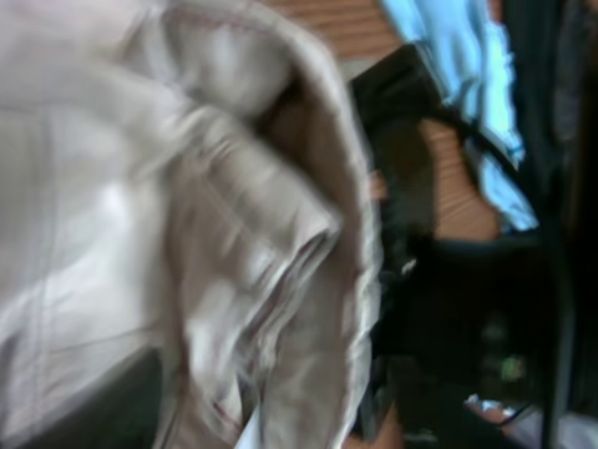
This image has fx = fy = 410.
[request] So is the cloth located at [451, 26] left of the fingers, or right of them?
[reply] right
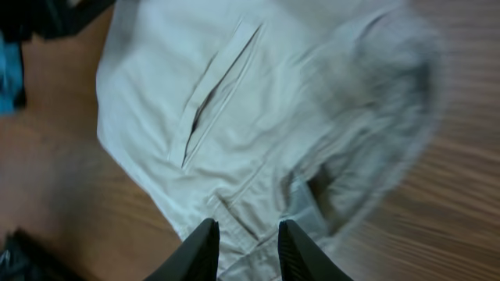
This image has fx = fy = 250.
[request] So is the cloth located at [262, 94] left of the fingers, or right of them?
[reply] right
